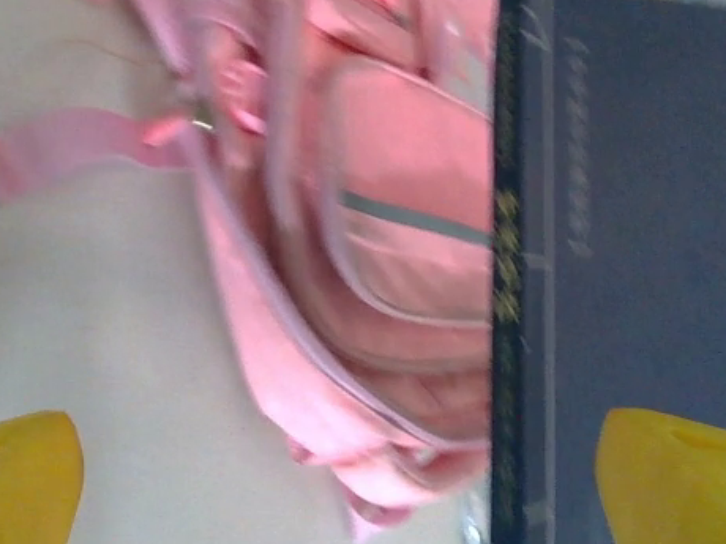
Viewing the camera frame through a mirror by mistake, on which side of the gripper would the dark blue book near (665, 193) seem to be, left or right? left
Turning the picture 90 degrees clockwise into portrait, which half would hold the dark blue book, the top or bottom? bottom
